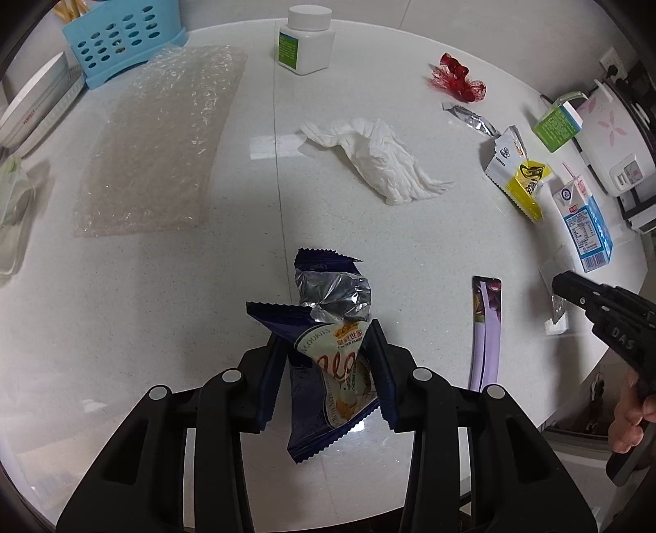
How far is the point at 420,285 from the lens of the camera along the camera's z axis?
0.148 meters

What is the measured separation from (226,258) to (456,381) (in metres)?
0.161

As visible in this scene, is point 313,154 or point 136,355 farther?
point 313,154

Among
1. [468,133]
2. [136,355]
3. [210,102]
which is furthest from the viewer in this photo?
[468,133]

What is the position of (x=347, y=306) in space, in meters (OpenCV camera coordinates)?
(0.009, 0.016, 0.106)

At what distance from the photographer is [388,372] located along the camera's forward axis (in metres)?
0.078

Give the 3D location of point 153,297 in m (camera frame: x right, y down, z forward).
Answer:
(-0.101, 0.017, 0.123)

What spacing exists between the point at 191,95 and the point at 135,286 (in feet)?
0.489

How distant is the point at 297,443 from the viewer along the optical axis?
0.092m

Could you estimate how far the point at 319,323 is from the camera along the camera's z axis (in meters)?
0.093

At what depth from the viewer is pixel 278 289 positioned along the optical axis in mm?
135

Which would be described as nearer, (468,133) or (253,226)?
(253,226)

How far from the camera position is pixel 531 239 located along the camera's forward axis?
0.177m

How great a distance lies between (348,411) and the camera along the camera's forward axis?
90mm

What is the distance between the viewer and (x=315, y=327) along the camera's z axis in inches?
3.59

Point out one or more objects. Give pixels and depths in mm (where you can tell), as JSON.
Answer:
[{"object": "dark blue cookie wrapper", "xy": [328, 295], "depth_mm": 107}, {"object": "white bottle", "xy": [305, 39]}, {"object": "white table", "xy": [163, 308], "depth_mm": 123}, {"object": "white tissue", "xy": [381, 160], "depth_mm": 134}]

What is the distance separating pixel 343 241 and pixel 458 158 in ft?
0.452
